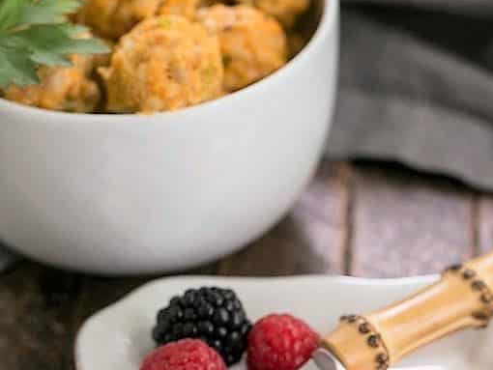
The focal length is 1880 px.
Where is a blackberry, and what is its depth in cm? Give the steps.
Pixel: (206, 321)
Edges: (158, 313), (249, 329)
Size in pixels = sqrt((249 - 158)**2 + (329 - 313)**2) = 92 px
True size ~ 2.7 cm
Depth = focal length * true size / size in pixels = 1880 * 2.7 / 92 = 55.2 cm
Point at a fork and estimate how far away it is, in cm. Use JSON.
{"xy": [348, 356], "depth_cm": 52.6}
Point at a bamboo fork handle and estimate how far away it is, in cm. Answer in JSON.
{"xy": [468, 291], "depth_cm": 54.8}
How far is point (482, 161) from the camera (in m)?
0.66
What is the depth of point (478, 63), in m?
0.68
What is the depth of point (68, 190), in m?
0.56
